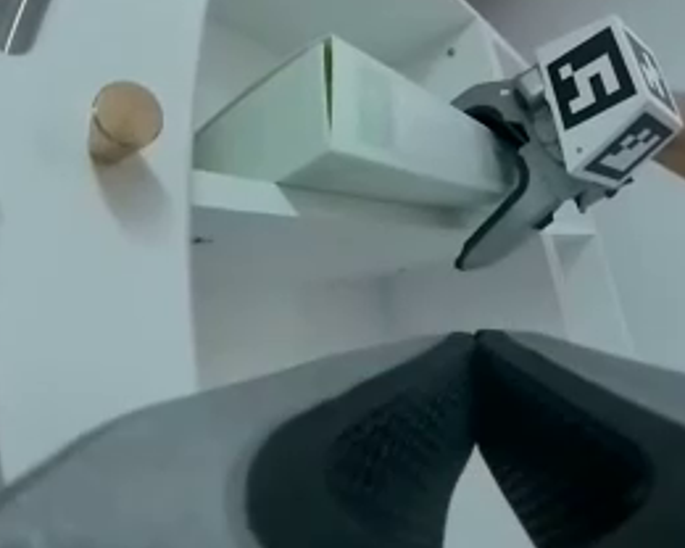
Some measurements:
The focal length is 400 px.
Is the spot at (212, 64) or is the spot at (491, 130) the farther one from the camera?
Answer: spot at (212, 64)
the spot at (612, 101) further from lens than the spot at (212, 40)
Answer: no
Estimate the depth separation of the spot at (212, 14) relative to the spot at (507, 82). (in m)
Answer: 0.157
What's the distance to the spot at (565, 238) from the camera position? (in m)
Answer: 0.563
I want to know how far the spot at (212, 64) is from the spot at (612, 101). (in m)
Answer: 0.431
